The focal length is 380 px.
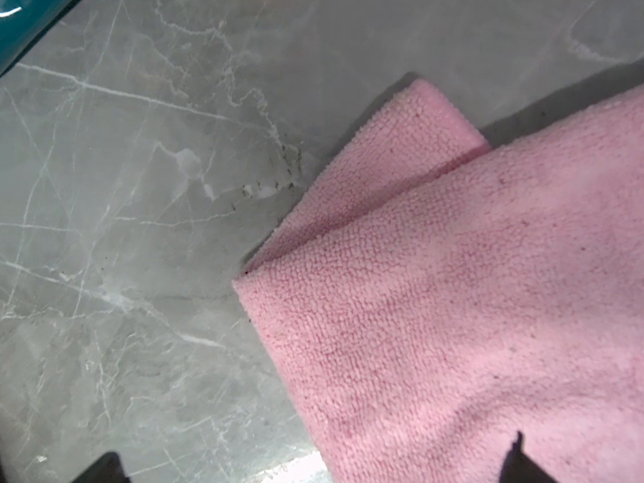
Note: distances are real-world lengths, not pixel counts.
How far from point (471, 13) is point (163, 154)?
0.442ft

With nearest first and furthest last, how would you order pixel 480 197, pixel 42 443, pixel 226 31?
1. pixel 480 197
2. pixel 226 31
3. pixel 42 443

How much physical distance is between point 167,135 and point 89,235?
6.3 centimetres

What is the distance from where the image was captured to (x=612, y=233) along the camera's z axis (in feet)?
0.45

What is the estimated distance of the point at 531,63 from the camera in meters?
0.14

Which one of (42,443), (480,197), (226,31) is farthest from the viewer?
(42,443)

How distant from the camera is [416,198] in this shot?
0.13 metres

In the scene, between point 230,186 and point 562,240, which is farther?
point 230,186

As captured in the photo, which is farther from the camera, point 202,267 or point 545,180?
point 202,267

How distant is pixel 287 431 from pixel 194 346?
5.7cm

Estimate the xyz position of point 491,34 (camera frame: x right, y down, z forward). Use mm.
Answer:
(61, -70, 146)

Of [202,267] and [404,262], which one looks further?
[202,267]

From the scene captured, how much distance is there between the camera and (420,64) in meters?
0.15

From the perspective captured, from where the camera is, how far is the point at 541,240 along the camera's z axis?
0.13m

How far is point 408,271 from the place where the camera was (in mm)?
131

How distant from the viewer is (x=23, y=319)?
0.622 ft

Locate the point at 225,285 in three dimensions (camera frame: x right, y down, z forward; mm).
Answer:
(-44, 19, 169)

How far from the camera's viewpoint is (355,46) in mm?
154

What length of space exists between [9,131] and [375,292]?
0.20 meters

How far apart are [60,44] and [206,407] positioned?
0.18 meters

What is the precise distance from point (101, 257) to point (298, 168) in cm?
10.7

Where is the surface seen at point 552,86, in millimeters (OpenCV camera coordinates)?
(81, -51, 144)

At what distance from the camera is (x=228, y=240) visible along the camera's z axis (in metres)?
0.17
